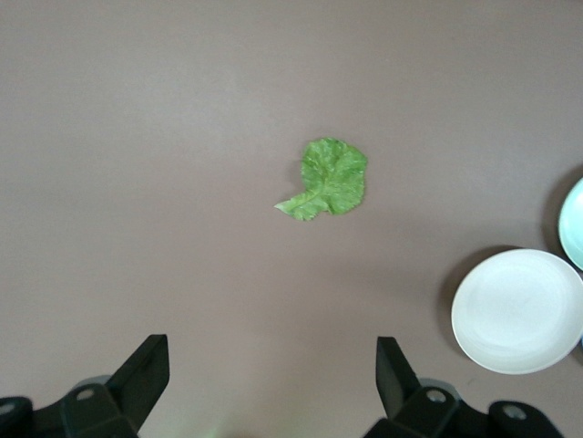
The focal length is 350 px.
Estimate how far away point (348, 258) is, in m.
0.630
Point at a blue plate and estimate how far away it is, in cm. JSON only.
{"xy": [567, 241], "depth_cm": 58.4}
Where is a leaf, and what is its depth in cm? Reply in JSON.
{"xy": [332, 164], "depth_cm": 59.5}
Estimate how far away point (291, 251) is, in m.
0.634
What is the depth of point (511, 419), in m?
0.092
